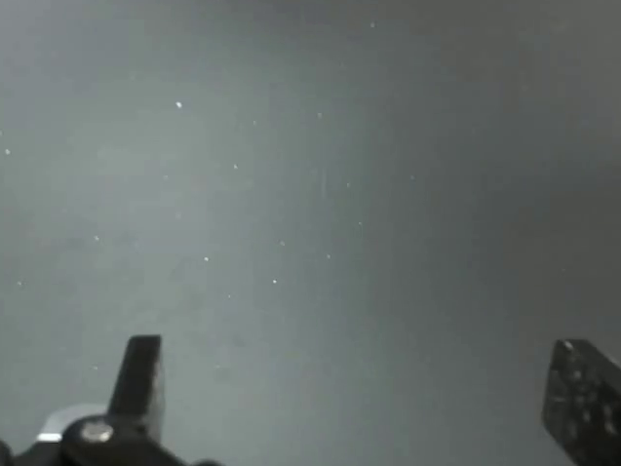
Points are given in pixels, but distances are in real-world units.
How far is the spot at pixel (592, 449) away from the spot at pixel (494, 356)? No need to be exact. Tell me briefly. 484 millimetres
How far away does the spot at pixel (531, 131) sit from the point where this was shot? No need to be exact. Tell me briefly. That's 568 millimetres.
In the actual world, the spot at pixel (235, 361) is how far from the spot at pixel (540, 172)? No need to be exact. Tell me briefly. Close to 278 millimetres.
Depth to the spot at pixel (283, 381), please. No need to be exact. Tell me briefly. I'd say 574 millimetres.
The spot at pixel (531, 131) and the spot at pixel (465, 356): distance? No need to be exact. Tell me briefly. Roughly 188 millimetres in a straight line.
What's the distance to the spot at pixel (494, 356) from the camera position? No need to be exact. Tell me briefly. Somewhere near 617 millimetres.
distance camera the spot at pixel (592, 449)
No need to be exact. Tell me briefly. It's 147 millimetres away.
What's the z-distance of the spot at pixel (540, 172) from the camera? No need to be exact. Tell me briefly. About 580 millimetres.
